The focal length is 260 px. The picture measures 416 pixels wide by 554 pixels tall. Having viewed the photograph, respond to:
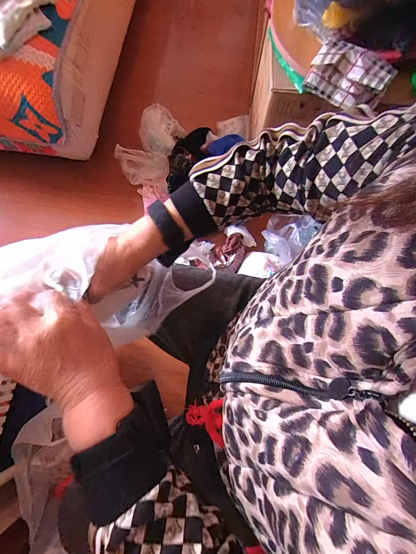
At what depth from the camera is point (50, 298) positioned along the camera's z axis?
263 mm

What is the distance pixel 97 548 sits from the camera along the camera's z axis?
0.644ft

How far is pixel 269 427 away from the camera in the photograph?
18.9cm

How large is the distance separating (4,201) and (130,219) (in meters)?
0.481

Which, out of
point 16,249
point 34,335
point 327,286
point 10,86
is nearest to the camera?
point 327,286

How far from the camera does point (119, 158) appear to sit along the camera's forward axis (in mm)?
1020

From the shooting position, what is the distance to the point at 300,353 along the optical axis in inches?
7.93

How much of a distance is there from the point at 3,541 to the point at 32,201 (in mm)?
1003

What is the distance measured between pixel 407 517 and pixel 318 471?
0.042m

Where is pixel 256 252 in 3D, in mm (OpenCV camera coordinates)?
(168, -86, 907)

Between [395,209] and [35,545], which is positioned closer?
[395,209]

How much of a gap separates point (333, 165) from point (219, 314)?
0.979ft

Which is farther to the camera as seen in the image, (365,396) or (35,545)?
(35,545)

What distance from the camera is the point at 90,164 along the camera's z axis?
1048 millimetres

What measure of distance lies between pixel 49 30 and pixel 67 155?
0.345m

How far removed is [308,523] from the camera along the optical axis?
0.153 m

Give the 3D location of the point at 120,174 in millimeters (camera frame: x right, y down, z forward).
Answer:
(-342, -402, 1027)

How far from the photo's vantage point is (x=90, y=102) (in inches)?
36.24

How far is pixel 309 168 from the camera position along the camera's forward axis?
10.64 inches

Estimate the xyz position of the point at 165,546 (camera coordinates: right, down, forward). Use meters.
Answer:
(-0.032, 0.203, 0.199)

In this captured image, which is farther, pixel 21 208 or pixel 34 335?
pixel 21 208

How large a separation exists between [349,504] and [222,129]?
1.252 m

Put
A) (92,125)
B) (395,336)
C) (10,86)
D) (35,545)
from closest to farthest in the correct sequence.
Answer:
(395,336) → (35,545) → (10,86) → (92,125)
